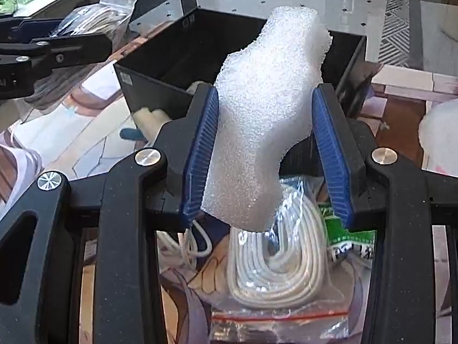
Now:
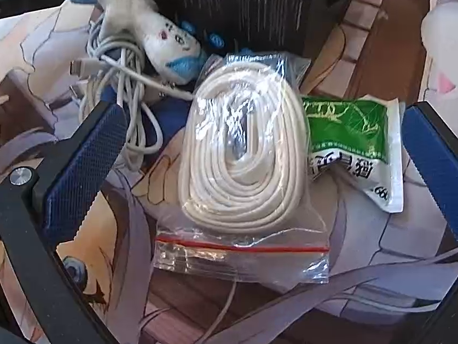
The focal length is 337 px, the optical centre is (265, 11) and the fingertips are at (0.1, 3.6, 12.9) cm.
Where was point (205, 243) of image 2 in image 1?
[252, 317]
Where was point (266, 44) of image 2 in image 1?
[287, 169]
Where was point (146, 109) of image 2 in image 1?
[195, 224]
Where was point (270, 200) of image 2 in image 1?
[300, 281]
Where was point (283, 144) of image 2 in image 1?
[307, 241]
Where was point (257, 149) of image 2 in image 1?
[287, 247]
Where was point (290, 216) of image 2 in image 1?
[316, 292]
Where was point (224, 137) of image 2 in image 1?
[261, 240]
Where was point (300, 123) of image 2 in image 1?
[319, 225]
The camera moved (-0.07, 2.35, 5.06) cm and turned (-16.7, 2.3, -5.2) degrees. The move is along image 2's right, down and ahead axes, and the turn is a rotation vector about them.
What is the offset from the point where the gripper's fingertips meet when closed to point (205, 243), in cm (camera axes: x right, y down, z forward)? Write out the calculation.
In image 1: (252, 317)
Lens distortion: too large to triangulate
Estimated depth ~ 11.6 cm
Right of the camera ~ -2.5 cm
Down from the camera ~ 9.8 cm
Offset = (right, down, depth) - fingertips = (-2.5, 9.8, 11.6) - (0.1, 3.6, 12.9) = (-2.6, 6.2, -1.3) cm
Would closing now pinch that exact spot? no
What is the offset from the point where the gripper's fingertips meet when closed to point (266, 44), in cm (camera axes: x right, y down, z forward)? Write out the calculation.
In image 1: (287, 169)
Lens distortion: too large to triangulate
Estimated depth ~ 17.3 cm
Right of the camera = (x - centre x) * depth / focal length = (266 - 265) * 17.3 / 337 = 0.1 cm
Down from the camera = (y - centre y) * depth / focal length = (44 - 11) * 17.3 / 337 = 1.7 cm
Offset = (right, down, depth) - fingertips = (0.1, 1.7, 17.3) - (0.1, 3.6, 12.9) = (0.0, -1.9, 4.4) cm
Would closing now pinch that exact spot? no
